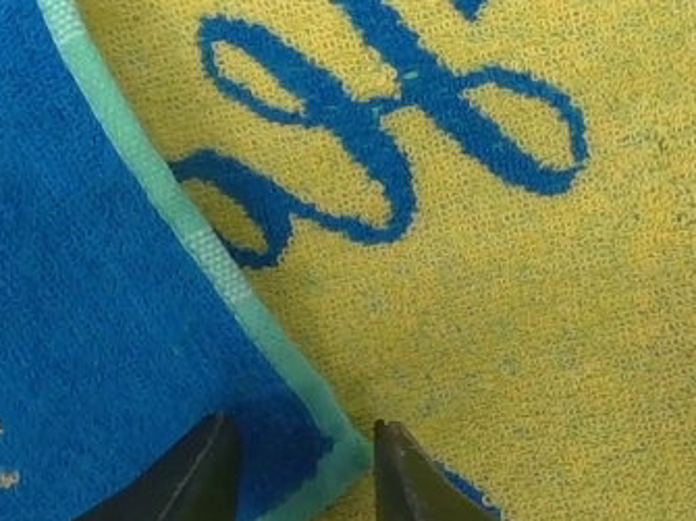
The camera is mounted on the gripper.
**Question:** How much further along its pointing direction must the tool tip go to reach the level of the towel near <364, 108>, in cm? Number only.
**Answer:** 4.6

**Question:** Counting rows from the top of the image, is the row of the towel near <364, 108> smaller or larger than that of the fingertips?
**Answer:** smaller

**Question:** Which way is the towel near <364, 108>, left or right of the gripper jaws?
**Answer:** right

